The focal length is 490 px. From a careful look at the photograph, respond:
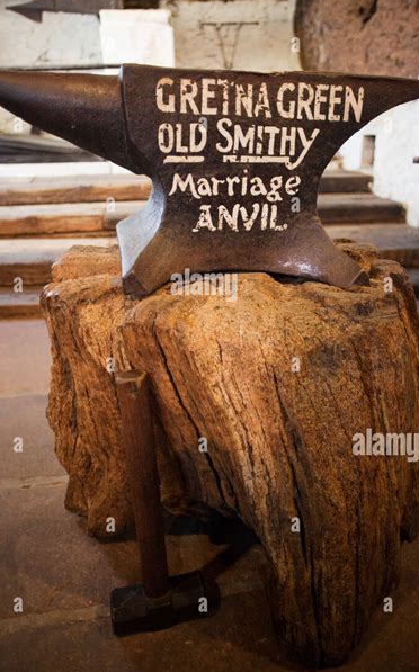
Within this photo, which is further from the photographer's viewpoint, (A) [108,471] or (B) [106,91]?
(A) [108,471]

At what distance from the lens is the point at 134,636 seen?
4.14ft

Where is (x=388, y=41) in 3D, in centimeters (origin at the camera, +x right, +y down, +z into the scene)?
(164, -271, 437)

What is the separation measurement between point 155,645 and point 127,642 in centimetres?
7

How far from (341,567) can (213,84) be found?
4.02 feet

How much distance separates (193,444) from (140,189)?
3878 mm

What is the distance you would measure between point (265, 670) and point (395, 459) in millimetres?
583

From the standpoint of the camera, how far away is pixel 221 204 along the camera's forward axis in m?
1.40

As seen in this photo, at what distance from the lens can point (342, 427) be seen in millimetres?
1096

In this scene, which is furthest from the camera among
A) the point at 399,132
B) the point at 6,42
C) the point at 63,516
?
the point at 6,42

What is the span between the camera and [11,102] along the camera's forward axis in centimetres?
125

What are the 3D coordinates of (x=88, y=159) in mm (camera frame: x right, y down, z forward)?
(-1465, -2142, 5773)

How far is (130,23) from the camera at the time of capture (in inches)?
202

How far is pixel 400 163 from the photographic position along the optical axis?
4.44m

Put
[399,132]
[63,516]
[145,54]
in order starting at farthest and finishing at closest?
[145,54]
[399,132]
[63,516]

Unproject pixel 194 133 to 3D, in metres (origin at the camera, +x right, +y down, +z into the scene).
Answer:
(-0.04, -0.55, 1.29)

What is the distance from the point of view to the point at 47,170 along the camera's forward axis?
537cm

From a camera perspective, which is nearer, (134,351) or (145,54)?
(134,351)

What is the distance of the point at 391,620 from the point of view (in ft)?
4.23

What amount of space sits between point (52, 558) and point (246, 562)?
1.92 feet

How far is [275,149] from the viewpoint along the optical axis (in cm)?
135

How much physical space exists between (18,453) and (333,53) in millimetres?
5690

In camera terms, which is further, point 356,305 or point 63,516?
point 63,516
